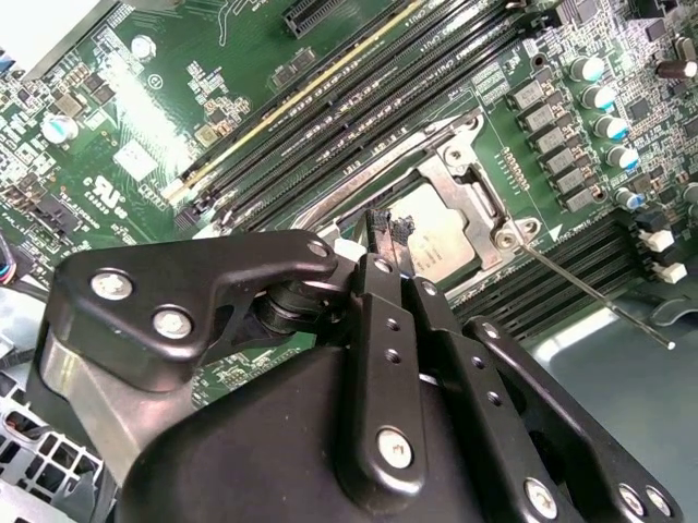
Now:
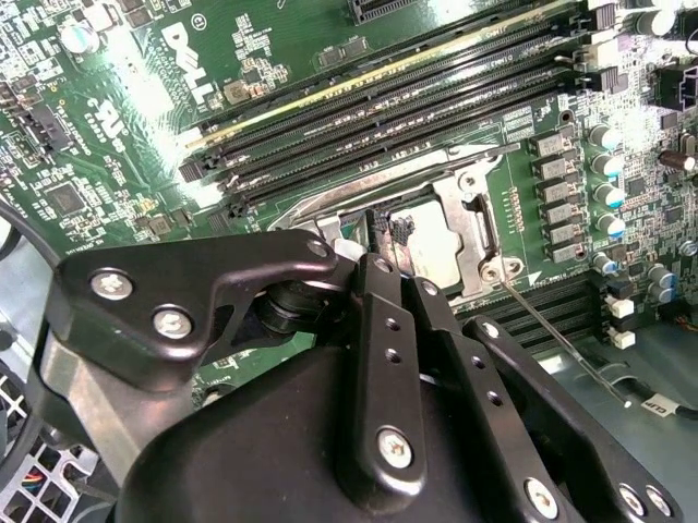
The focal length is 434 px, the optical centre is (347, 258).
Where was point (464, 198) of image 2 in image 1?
[455, 173]
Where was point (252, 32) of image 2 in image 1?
[205, 75]
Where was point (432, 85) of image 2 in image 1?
[390, 72]
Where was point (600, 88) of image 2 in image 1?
[560, 22]
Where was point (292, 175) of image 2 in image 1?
[282, 197]
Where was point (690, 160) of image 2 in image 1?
[691, 65]
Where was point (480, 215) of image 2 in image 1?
[476, 185]
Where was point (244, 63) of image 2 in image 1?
[207, 106]
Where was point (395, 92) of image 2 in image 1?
[353, 89]
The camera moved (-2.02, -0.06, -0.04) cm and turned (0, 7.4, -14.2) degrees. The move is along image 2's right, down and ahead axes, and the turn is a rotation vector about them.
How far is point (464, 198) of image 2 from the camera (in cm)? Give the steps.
Match in image 1: (455, 173)
Lens distortion: small
Corrected for the turn = (455, 173) rotated by (0, -7.4, 14.2) degrees = (414, 197)
Shift in x = 414 - 464 = -50 px
Pixels from centre = 414 - 347 = 67 px
Depth = (focal length * move right - pixels from centre * move ahead) / shift = (434 * (-2.02) - 67 * (-0.04)) / (-50) = (-876.68 - (-2.68)) / (-50) = -874 / (-50) = 17.5 cm
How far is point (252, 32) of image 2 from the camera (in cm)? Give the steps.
Match in image 1: (205, 75)
Lens distortion: small
Corrected for the turn = (205, 75) rotated by (0, -7.4, 14.2) degrees = (193, 29)
Shift in x = 193 - 252 = -59 px
Pixels from centre = 193 - 347 = -154 px
Depth = (focal length * move right - pixels from centre * move ahead) / shift = (434 * (-2.02) - (-154) * (-0.04)) / (-59) = (-876.68 - 6.16) / (-59) = -882.84 / (-59) = 15.0 cm
